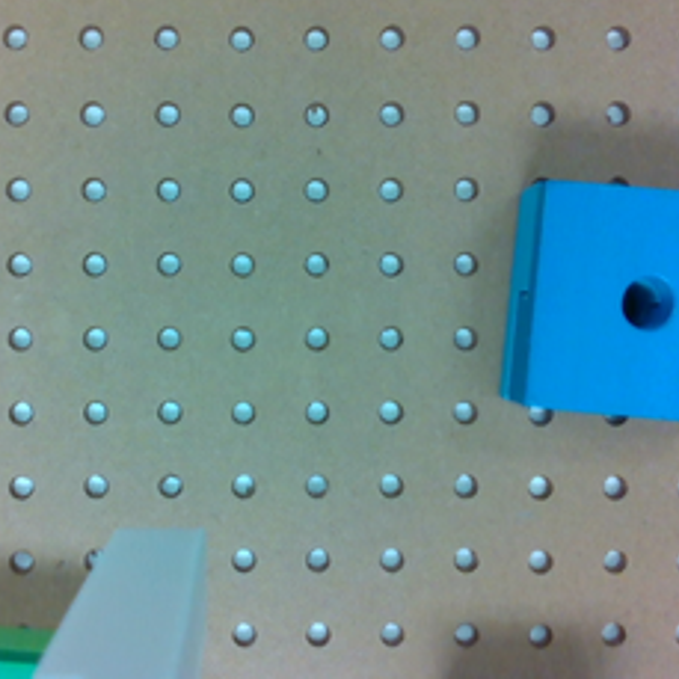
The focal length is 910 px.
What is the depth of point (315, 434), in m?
0.311
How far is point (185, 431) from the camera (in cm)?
31.0
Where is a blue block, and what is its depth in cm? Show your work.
Location: (615, 289)
Opposite edges: (610, 414), (629, 187)
Span in the image = √((629 - 610)² + (414 - 187)²) = 228 px
True span ≈ 7.0 cm
Depth = focal length · true span / span in the image = 910 · 7.0 / 228 = 27.9 cm
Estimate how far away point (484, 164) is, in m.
0.309
